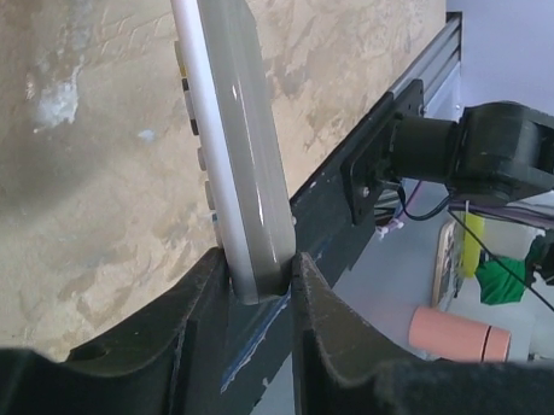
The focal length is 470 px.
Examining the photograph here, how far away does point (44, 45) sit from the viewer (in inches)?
6.68

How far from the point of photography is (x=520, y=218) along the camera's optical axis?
73.9 centimetres

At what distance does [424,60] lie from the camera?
0.551 m

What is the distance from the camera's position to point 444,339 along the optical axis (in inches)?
26.89

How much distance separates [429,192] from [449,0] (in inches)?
10.62

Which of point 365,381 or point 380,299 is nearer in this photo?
point 365,381

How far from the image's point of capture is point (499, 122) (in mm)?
391

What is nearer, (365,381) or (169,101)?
(365,381)

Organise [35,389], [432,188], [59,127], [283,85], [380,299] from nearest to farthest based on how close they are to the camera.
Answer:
[35,389] < [59,127] < [283,85] < [380,299] < [432,188]

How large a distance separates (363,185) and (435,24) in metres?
0.278

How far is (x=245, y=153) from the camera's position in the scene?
0.388ft

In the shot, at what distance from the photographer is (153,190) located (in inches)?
9.12

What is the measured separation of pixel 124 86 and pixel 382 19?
1.005 ft

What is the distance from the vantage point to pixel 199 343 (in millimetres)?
88

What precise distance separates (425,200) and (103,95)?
0.526 meters

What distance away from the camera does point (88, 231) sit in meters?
0.205

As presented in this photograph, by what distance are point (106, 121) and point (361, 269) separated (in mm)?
340

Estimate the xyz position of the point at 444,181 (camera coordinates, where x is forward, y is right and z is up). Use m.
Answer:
(0.428, 0.154, 0.024)

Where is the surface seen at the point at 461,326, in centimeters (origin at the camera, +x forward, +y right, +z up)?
(68.1, 26.6, -17.1)

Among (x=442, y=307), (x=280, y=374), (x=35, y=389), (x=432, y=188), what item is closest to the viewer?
(x=35, y=389)

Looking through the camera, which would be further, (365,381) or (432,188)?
(432,188)

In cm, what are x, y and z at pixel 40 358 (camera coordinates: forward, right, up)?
(3.8, -1.9, -1.2)

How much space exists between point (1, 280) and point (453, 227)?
744 millimetres
